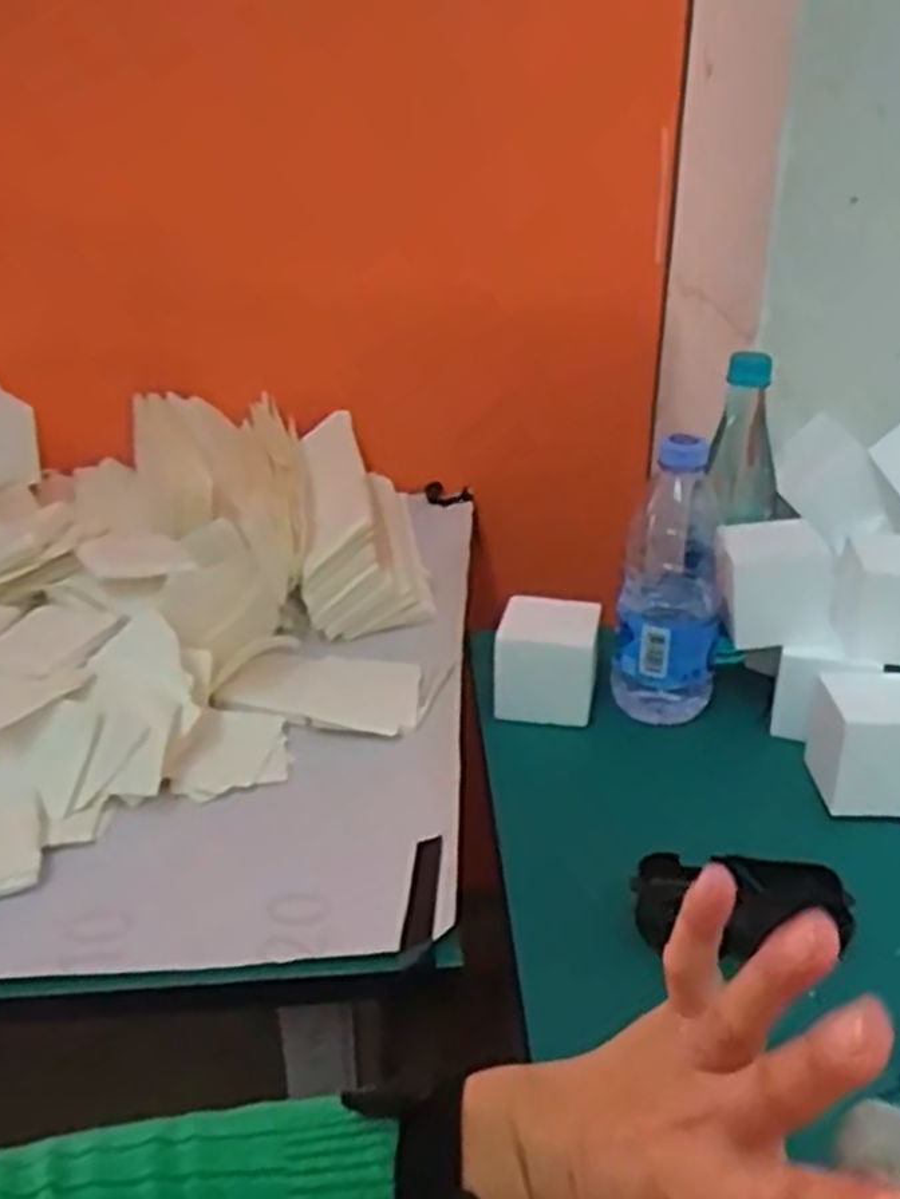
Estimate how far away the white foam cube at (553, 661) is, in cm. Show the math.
Edges: (547, 597), (547, 725)
Real size ≈ 9.1 cm
Apparent size = 725 - 597 = 128 px
Focal length ≈ 1060 px
Depth = focal length × real size / apparent size = 1060 × 9.1 / 128 = 75.4 cm
